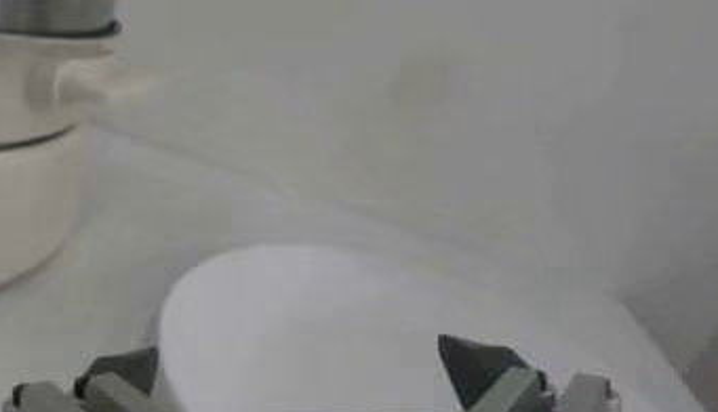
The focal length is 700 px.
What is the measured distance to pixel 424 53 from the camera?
68.1cm

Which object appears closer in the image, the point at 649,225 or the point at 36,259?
the point at 36,259

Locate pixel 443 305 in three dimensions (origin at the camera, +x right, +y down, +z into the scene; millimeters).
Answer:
(58, 72, 513)

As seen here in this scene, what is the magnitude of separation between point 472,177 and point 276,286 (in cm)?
32.0

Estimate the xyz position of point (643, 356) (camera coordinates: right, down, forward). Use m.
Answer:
(0.235, 0.126, 0.616)

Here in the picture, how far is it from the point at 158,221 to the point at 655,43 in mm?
484

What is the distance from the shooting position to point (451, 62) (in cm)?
68.4

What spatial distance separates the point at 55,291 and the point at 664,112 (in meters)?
0.57

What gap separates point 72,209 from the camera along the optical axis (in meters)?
0.41

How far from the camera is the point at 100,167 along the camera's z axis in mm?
596

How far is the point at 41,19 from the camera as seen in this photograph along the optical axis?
0.31 m

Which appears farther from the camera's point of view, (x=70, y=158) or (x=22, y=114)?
(x=70, y=158)

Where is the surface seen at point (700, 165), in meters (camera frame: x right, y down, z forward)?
(0.325, -0.040, 0.713)

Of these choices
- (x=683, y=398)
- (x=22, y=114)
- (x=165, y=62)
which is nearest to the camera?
(x=22, y=114)

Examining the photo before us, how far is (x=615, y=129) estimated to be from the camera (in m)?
0.70

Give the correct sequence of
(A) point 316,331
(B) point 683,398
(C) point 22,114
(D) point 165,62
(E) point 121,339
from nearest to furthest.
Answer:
1. (C) point 22,114
2. (E) point 121,339
3. (A) point 316,331
4. (B) point 683,398
5. (D) point 165,62

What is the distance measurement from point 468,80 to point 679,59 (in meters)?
0.19

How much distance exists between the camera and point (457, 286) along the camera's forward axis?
0.54m

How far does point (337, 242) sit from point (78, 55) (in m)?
0.32

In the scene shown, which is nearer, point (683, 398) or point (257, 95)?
point (683, 398)

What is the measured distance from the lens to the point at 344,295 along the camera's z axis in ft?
1.59

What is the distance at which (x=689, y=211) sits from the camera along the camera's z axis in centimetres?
72.7

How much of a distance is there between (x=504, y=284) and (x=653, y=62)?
0.827ft
